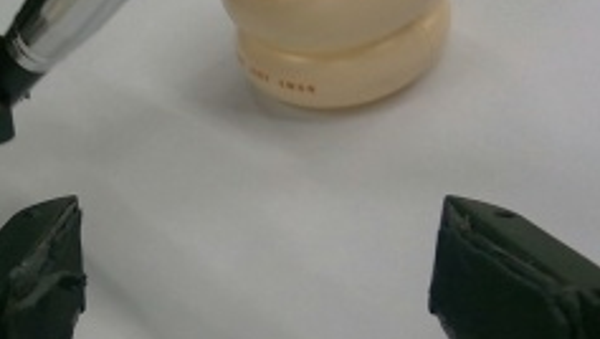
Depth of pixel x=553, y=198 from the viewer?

Approximately 220 mm

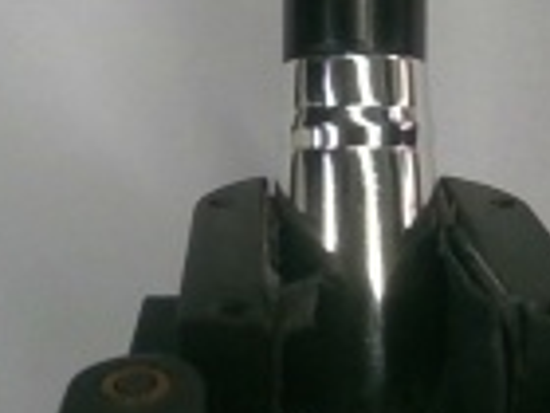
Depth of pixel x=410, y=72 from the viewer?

Approximately 87 mm

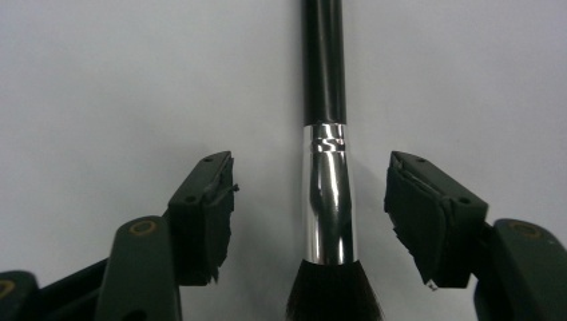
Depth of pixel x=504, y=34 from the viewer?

Approximately 125 mm

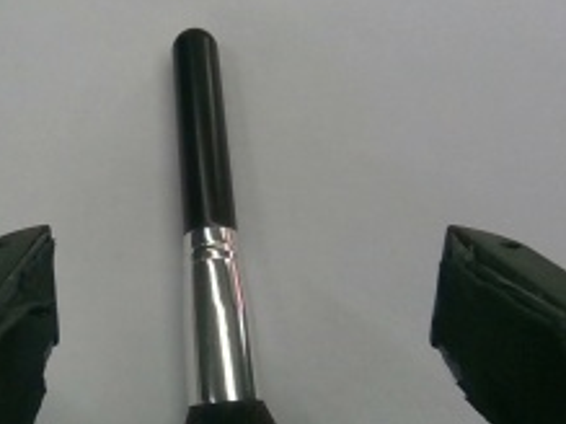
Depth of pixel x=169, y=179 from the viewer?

Approximately 189 mm

